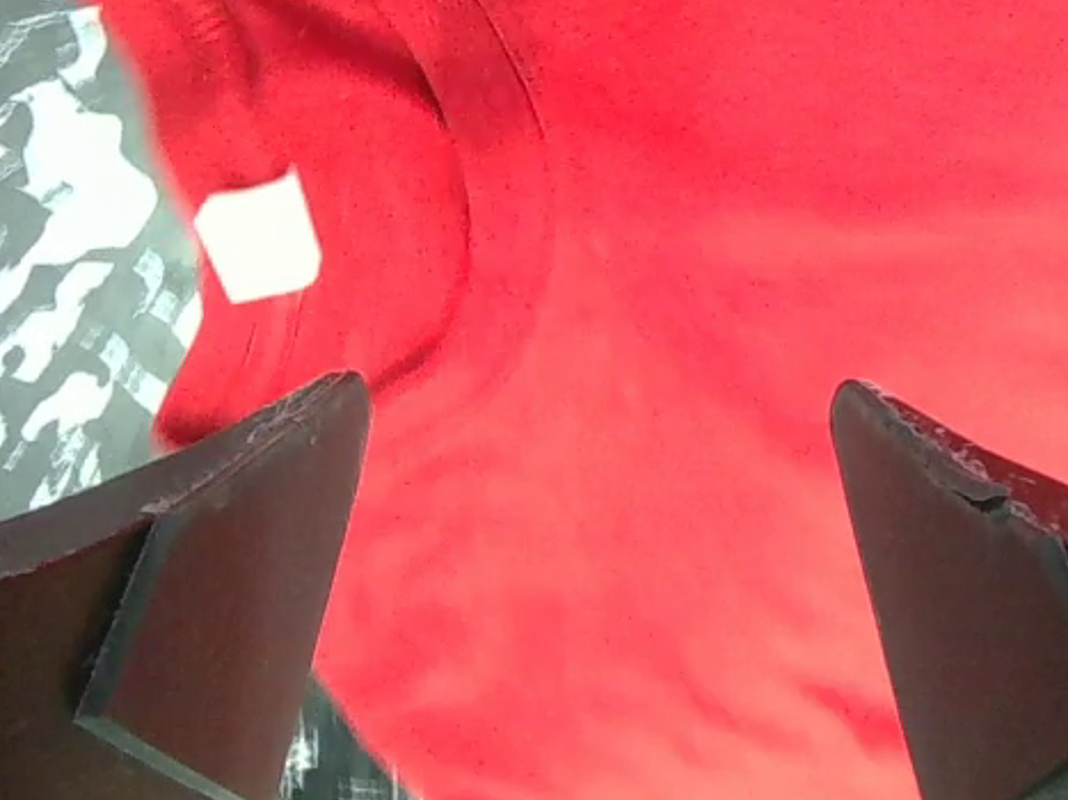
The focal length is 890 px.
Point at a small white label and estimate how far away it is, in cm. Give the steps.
Position in the image: (257, 236)
Opposite edges: (242, 189), (277, 296)
Size in the image = sqrt((277 - 242)**2 + (296 - 189)**2) = 113 px
Physical size ~ 2.6 cm
Distance from the camera = focal length * physical size / size in the image = 890 * 2.6 / 113 = 20.5 cm
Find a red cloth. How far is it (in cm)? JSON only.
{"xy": [710, 76], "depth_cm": 21.4}
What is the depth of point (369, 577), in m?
0.263
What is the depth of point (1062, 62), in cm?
22.0
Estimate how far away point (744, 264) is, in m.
0.234
